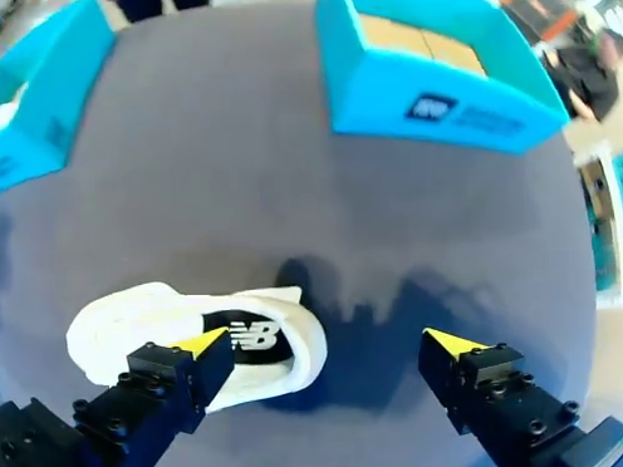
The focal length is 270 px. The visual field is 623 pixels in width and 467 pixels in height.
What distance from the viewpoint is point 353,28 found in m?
0.190

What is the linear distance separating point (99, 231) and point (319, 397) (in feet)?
1.092

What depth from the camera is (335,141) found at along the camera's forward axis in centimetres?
31.5

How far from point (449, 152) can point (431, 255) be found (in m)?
0.160

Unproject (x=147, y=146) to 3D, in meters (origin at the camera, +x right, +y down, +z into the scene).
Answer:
(-0.214, -0.113, 0.282)

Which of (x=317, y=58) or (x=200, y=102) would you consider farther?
(x=317, y=58)

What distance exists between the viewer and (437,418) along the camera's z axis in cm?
26.4

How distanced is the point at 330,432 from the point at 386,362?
0.111 meters

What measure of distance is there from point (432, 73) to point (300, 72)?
0.199m

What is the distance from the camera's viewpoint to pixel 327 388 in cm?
26.0

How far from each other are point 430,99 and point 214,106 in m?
0.266

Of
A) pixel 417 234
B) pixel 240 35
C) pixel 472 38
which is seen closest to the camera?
pixel 417 234

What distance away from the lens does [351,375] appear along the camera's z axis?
266 millimetres

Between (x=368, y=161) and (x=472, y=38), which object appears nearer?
(x=368, y=161)

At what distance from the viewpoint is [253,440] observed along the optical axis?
236mm

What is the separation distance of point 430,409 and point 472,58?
0.660 meters

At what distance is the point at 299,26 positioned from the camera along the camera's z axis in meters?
0.350

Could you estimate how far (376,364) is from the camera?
0.891ft

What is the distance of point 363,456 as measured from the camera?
9.62 inches

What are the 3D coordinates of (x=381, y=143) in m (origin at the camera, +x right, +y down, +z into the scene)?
(0.090, -0.118, 0.323)

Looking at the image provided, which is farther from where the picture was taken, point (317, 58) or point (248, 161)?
point (317, 58)

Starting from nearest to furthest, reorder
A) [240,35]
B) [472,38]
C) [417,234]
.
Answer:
1. [417,234]
2. [240,35]
3. [472,38]

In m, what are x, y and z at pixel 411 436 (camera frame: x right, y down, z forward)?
(0.128, 0.270, 0.256)
